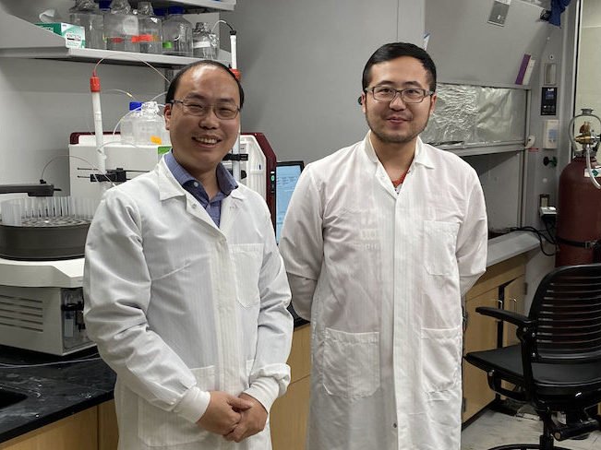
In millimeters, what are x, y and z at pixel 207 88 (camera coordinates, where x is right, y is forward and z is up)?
(-189, 1565, 277)

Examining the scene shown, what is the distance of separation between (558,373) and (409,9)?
145 centimetres

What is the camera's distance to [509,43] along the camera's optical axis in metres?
3.85

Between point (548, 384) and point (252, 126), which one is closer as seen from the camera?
point (548, 384)

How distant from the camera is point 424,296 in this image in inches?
80.3

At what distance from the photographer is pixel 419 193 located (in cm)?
208

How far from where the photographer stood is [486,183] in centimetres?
448

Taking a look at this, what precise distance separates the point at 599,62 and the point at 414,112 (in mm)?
2574

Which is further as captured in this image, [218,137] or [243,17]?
[243,17]

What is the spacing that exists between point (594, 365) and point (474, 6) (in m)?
1.57

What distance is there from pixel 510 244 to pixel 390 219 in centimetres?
203

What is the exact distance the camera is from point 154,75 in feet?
9.80

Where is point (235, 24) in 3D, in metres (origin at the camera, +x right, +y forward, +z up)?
(-0.28, 3.33, 0.86)

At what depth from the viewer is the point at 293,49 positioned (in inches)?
125

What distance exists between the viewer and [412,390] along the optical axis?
2.02 m

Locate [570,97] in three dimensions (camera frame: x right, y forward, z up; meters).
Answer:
(1.47, 4.21, 0.70)

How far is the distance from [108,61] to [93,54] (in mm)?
361

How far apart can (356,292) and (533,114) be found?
105 inches

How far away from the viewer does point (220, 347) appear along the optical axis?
1.56 metres

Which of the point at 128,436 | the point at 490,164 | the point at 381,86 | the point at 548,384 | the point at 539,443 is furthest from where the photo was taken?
the point at 490,164

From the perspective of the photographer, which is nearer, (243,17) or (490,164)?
(243,17)

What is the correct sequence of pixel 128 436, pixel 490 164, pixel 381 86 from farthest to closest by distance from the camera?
pixel 490 164 > pixel 381 86 > pixel 128 436

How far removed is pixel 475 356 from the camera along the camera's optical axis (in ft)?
9.80
